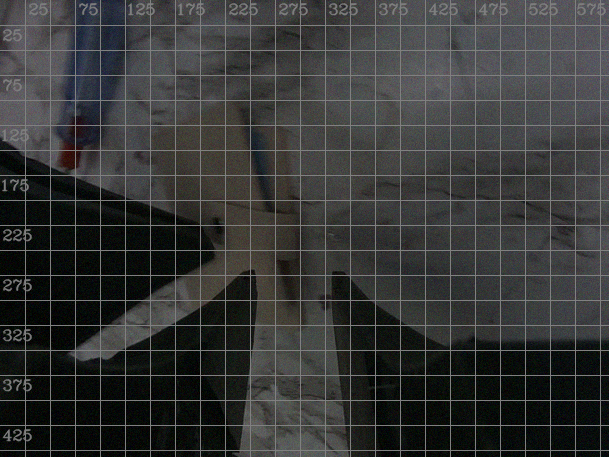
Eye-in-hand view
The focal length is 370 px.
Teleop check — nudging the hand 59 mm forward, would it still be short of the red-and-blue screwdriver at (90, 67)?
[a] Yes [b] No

a

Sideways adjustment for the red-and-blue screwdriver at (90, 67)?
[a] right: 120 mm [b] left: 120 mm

b

